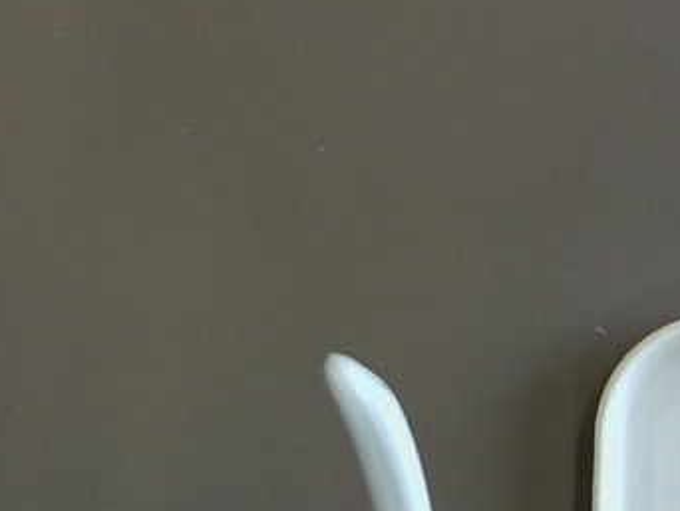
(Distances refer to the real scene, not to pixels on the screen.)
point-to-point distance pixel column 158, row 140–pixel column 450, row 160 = 0.092m
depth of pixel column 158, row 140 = 0.287m
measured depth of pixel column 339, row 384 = 0.264m
